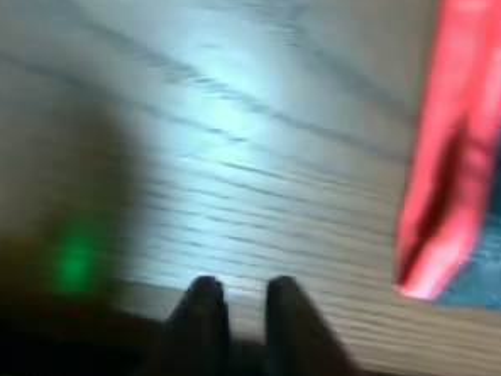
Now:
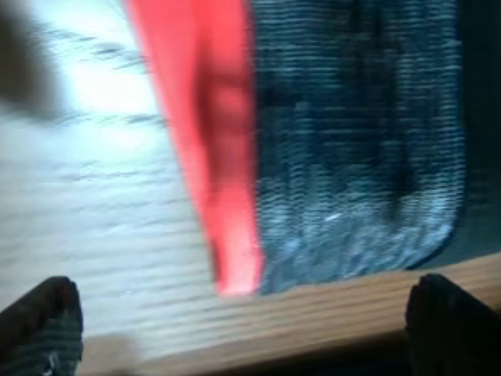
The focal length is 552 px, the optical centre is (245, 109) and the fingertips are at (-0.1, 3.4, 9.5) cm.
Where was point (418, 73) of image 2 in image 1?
out of view
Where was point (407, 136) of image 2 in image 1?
out of view
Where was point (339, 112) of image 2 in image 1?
out of view
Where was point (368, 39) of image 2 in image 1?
out of view
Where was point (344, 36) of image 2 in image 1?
out of view
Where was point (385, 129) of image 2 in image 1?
out of view
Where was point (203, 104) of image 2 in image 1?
[452, 156]
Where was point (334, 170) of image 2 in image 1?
out of view
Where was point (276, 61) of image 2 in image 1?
out of view
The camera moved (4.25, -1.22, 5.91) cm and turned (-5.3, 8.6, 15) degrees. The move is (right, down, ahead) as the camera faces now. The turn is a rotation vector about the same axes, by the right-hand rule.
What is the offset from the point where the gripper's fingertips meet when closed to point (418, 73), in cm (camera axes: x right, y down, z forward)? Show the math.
In image 1: out of view, so can't triangulate
Depth by eye: about 12.0 cm
Right of the camera = (x - centre x) * depth / focal length = (418 - 245) * 12.0 / 552 = 3.8 cm
Down from the camera = (y - centre y) * depth / focal length = (73 - 109) * 12.0 / 552 = -0.8 cm
Offset = (right, down, depth) - fingertips = (3.8, -0.8, 12.0) - (-0.1, 3.4, 9.5) = (3.9, -4.2, 2.5) cm
Would the fingertips close on that exact spot? no
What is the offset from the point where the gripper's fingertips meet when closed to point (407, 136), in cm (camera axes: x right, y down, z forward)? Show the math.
In image 1: out of view, so can't triangulate
Depth by eye: about 12.2 cm
Right of the camera = (x - centre x) * depth / focal length = (407 - 245) * 12.2 / 552 = 3.6 cm
Down from the camera = (y - centre y) * depth / focal length = (136 - 109) * 12.2 / 552 = 0.6 cm
Offset = (right, down, depth) - fingertips = (3.6, 0.6, 12.2) - (-0.1, 3.4, 9.5) = (3.7, -2.8, 2.7) cm
Would the fingertips close on that exact spot? no
